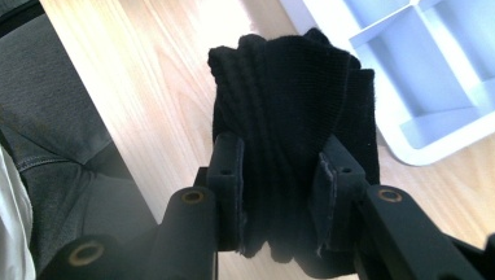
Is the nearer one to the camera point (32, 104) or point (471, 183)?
point (471, 183)

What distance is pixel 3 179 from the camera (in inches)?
10.94

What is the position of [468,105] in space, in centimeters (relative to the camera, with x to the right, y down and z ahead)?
(13.7, -2.1, 17.2)

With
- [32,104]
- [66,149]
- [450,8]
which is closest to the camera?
[450,8]

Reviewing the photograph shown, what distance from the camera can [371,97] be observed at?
108 millimetres

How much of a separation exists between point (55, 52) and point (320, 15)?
0.308 m

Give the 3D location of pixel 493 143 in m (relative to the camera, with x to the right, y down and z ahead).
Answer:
(0.196, 0.003, 0.222)

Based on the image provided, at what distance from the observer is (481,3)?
0.195 m

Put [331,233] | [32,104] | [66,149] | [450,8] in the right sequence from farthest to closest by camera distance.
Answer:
1. [66,149]
2. [32,104]
3. [450,8]
4. [331,233]

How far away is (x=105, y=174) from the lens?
390 millimetres

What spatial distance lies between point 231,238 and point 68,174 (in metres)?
0.337

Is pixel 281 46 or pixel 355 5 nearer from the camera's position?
pixel 281 46

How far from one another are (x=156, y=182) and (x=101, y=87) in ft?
0.309

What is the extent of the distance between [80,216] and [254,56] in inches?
13.04

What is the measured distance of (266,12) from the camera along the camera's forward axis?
0.233m

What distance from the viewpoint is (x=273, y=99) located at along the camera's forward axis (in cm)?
9.5

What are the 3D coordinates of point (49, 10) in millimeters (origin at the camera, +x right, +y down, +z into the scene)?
(-174, -114, 244)

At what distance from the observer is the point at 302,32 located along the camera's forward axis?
0.222 m

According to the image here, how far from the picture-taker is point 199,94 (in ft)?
0.775

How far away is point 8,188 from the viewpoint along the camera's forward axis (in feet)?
0.914

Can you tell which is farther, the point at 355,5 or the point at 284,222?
the point at 355,5

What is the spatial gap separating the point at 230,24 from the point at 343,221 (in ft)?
0.665

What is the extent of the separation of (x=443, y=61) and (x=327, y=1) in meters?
0.101
